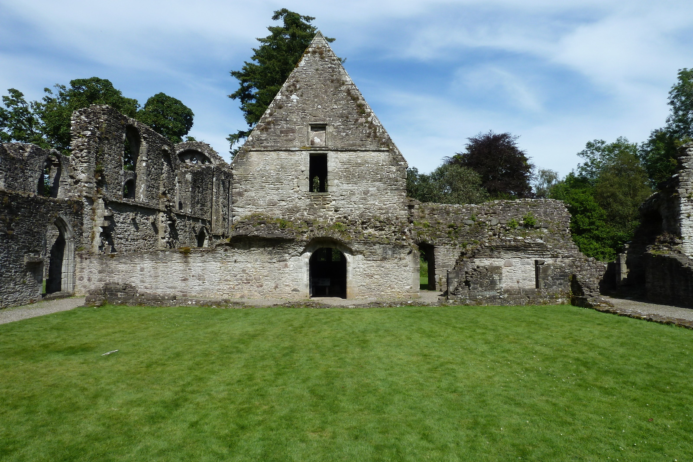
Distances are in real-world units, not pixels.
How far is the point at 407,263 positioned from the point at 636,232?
11757 mm

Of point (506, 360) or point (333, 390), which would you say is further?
point (506, 360)

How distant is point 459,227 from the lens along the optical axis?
59.6 feet

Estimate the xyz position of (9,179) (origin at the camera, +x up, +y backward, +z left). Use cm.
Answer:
(269, -2002, 1757)

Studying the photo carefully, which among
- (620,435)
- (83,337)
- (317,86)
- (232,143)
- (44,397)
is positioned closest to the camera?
(620,435)

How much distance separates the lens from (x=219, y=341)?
8453mm

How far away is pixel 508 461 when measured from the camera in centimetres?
390

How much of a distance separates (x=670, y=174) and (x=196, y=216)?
37.6 m

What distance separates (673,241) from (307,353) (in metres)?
15.1

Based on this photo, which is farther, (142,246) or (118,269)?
(142,246)

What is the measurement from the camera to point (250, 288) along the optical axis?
13.8 meters

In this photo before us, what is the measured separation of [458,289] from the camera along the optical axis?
44.6ft

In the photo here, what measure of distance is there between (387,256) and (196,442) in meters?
10.2

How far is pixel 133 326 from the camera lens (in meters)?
9.88

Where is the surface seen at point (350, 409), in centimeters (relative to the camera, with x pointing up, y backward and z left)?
(-238, -512, -5)

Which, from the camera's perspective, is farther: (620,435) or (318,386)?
(318,386)

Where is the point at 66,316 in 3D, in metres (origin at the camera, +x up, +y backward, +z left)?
(-2.45, -11.03, 8.04)

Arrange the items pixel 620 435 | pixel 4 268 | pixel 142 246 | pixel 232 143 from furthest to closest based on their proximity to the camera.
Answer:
pixel 232 143 > pixel 142 246 > pixel 4 268 > pixel 620 435

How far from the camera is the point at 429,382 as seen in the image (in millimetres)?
6027

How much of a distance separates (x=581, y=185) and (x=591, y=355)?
42848 millimetres

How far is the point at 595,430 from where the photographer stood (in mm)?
4508

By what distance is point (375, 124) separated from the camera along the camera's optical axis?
1504cm

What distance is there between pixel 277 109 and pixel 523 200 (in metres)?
12.2
